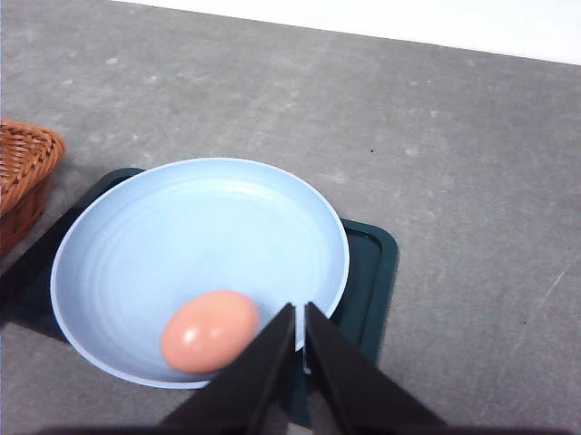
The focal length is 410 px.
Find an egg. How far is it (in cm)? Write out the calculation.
Position in the image: (212, 328)
Edge pixels: (173, 367), (245, 295)
Size in pixels = √((245 - 173)² + (367 - 295)²) = 102 px
Real size ≈ 5.7 cm
Depth = focal length × real size / size in pixels = 410 × 5.7 / 102 = 22.9 cm
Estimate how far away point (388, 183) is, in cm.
39.5
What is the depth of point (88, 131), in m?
0.444
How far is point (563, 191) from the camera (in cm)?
39.1
